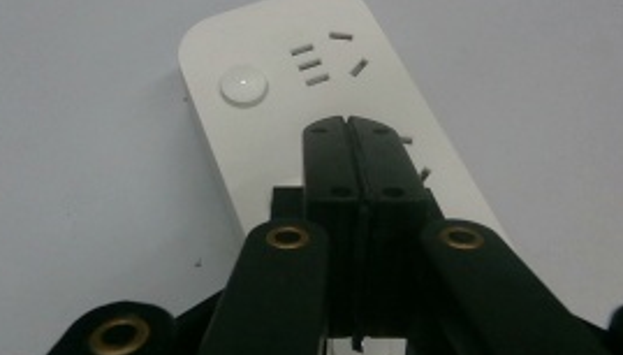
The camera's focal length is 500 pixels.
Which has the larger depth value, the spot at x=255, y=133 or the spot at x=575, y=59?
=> the spot at x=575, y=59
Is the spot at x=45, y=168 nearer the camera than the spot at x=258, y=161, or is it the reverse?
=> the spot at x=258, y=161
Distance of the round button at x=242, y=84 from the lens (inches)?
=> about 6.2 inches
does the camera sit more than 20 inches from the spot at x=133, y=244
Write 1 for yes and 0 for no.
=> 0
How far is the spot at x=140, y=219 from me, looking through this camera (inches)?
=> about 6.8 inches
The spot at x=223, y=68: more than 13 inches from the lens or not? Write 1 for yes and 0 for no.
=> 0
